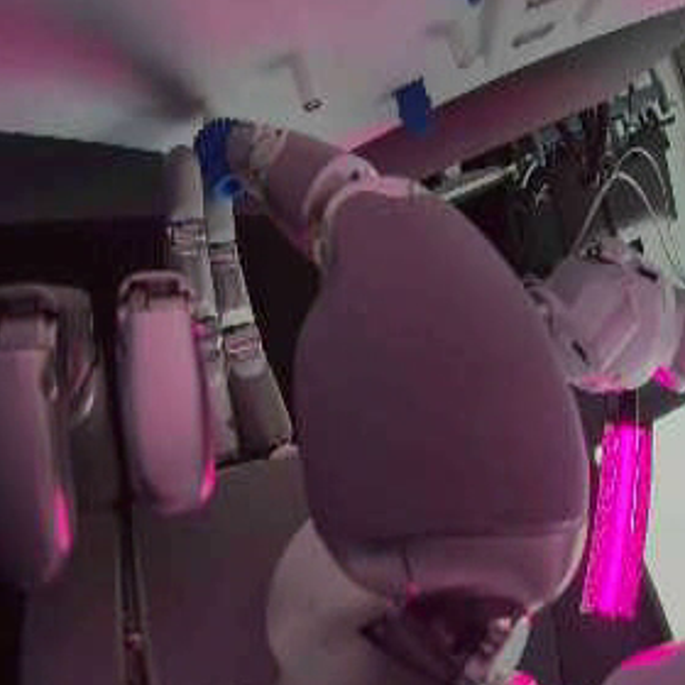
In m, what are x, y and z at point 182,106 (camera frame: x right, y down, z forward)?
(-0.066, -0.077, 0.111)

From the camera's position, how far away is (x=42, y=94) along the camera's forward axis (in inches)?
2.50

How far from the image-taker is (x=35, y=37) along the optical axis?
0.149ft

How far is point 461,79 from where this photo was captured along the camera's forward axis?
0.623 ft

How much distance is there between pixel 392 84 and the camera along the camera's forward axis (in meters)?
0.167

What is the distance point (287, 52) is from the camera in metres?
0.107

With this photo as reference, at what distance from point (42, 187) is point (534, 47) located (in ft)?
1.004

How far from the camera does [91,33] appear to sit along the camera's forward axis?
0.184 ft

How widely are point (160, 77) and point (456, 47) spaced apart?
5.35 inches

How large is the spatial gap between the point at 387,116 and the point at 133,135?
172mm

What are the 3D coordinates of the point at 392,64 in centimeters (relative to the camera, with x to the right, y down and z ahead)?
(3.0, -11.3, 14.6)

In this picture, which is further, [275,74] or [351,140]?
[351,140]

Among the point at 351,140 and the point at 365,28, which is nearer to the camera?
the point at 365,28

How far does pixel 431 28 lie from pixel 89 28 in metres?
0.140

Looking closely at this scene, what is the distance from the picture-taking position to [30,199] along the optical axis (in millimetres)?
121

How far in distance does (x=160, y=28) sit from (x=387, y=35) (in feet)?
0.316

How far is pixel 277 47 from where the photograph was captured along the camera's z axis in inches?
4.03

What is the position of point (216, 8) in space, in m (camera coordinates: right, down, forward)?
(-0.036, -0.079, 0.072)

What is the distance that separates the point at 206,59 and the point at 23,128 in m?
0.072

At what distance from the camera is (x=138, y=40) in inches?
2.69
